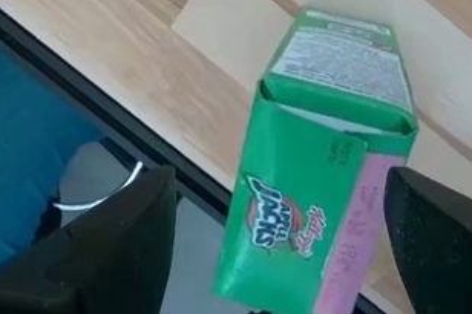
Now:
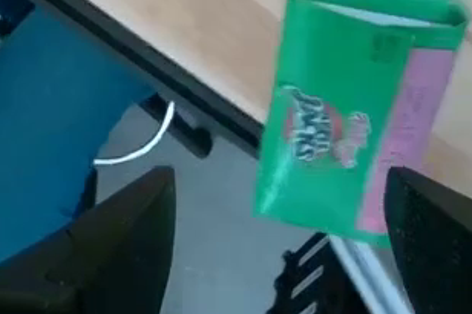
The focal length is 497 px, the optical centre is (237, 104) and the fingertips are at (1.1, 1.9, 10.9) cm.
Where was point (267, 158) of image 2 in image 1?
[229, 242]
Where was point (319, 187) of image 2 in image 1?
[279, 272]
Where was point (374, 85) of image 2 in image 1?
[331, 183]
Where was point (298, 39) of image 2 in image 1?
[261, 137]
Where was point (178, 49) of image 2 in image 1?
[152, 115]
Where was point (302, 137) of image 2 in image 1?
[263, 225]
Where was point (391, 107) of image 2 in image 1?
[346, 205]
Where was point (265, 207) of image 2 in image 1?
[226, 289]
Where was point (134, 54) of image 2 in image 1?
[107, 115]
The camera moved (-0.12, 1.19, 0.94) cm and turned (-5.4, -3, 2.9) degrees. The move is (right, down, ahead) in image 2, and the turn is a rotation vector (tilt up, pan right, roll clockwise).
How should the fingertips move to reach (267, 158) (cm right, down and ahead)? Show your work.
In image 1: (229, 242)
Lens distortion: small
Corrected for the turn = (229, 242) rotated by (5.4, 3, -2.9) degrees = (261, 192)
Parallax in y = 192 - 158 = 34 px
Pixels from centre = 192 - 104 = 88 px
Depth = (focal length · move down - pixels from centre · move ahead) / parallax = (497 · 1.19 - 88 · 0.94) / 34 = (591.43 - 82.72) / 34 = 508.71 / 34 = 15.0 cm
Right of the camera = (x - centre x) · depth / focal length = (267 - 237) · 15.0 / 497 = 0.9 cm
Down from the camera = (y - centre y) · depth / focal length = (158 - 104) · 15.0 / 497 = 1.6 cm
From the fingertips = (right, down, depth) - fingertips = (0.9, 1.6, 15.0) - (1.1, 1.9, 10.9) = (-0.2, -0.3, 4.1) cm
Is that point where the fingertips would close? no
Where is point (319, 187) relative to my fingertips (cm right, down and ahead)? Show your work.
In image 1: (279, 272)
Lens distortion: small
Corrected for the turn = (279, 272) rotated by (5.4, 3, -2.9) degrees = (311, 219)
Parallax in y = 219 - 187 = 32 px
Pixels from centre = 219 - 104 = 115 px
Depth = (focal length · move down - pixels from centre · move ahead) / parallax = (497 · 1.19 - 115 · 0.94) / 32 = (591.43 - 108.1) / 32 = 483.33 / 32 = 15.1 cm
Right of the camera = (x - centre x) · depth / focal length = (319 - 237) · 15.1 / 497 = 2.5 cm
Down from the camera = (y - centre y) · depth / focal length = (187 - 104) · 15.1 / 497 = 2.5 cm
From the fingertips = (right, down, depth) - fingertips = (2.5, 2.5, 15.1) - (1.1, 1.9, 10.9) = (1.4, 0.6, 4.2) cm
Is that point where the fingertips would close? no
